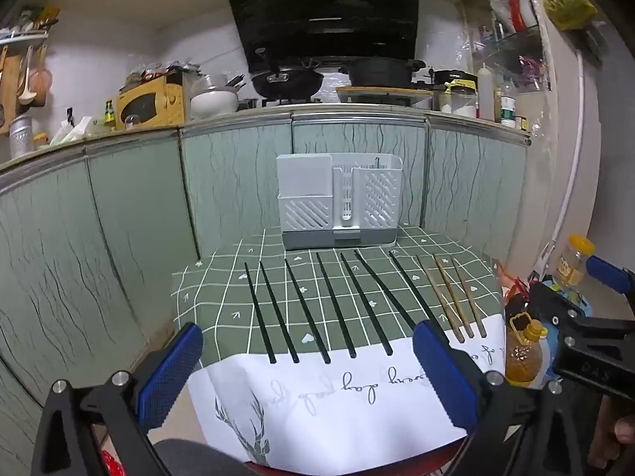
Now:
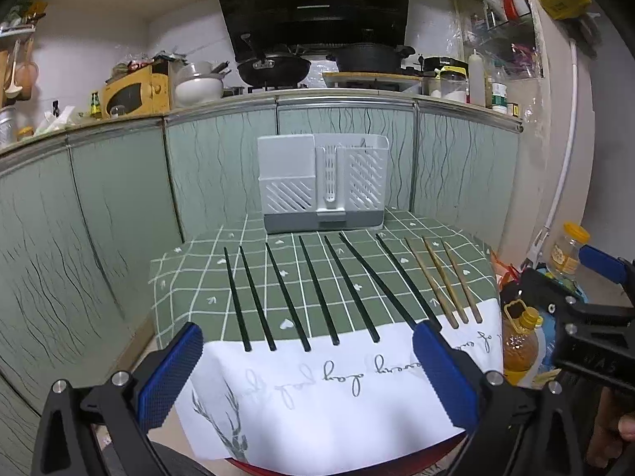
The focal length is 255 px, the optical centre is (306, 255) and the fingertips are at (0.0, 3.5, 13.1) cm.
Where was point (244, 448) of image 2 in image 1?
[266, 451]
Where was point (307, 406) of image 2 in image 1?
[326, 412]
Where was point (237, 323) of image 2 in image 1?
[261, 337]
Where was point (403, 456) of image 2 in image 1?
[409, 458]
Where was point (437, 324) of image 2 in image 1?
[445, 339]
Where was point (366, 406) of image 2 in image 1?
[379, 413]
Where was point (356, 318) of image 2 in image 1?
[372, 333]
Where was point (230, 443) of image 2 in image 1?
[251, 448]
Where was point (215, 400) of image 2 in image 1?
[239, 408]
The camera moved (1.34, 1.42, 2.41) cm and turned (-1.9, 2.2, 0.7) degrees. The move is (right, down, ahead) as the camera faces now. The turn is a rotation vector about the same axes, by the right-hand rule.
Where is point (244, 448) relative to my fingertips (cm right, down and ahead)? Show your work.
Match in image 1: (266, 451)
Lens distortion: too large to triangulate
Estimated depth ~ 20.8 cm
Right of the camera ~ -6.7 cm
Down from the camera ~ 20.6 cm
Offset = (right, down, depth) - fingertips = (-6.7, 20.6, 20.8) - (0.0, 3.5, 13.1) = (-6.7, 17.1, 7.7) cm
Between the fingers? no
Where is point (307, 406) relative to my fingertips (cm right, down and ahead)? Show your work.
Match in image 1: (326, 412)
Lens distortion: too large to triangulate
Estimated depth ~ 19.0 cm
Right of the camera ~ 0.0 cm
Down from the camera ~ 12.9 cm
Offset = (right, down, depth) - fingertips = (0.0, 12.9, 19.0) - (0.0, 3.5, 13.1) = (0.0, 9.4, 5.9) cm
Between the fingers? no
